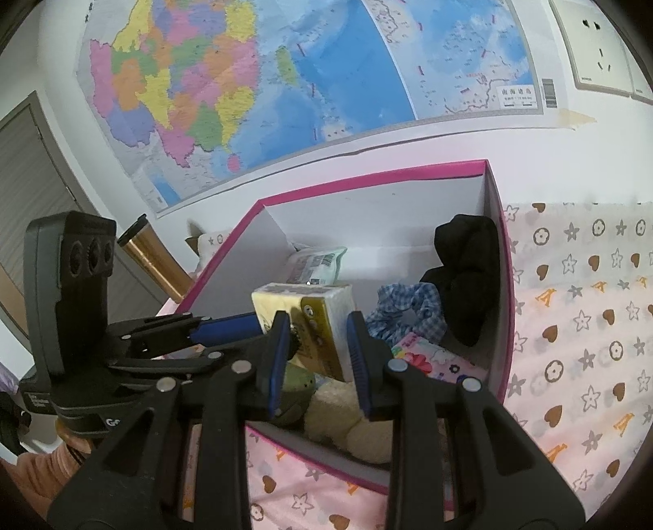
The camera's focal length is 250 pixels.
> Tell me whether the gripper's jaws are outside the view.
No, they're in view
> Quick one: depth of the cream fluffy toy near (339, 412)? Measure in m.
It's about 0.149 metres away.
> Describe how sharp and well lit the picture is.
The picture is fairly sharp and brightly lit, with the inside of the storage box a little shadowed.
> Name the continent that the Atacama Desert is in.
South America
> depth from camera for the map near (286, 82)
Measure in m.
Its depth is about 0.227 metres.
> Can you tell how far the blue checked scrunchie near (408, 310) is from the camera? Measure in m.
It's about 0.196 metres away.
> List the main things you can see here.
Gripper, pink-edged storage box, small yellow and white box, black cloth item, blue checked cloth item, fluffy cream item, white and green pack, gold cylinder, map, wall sockets, door, patterned fabric
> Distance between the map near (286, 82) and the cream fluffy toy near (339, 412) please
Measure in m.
Roughly 0.313 metres.
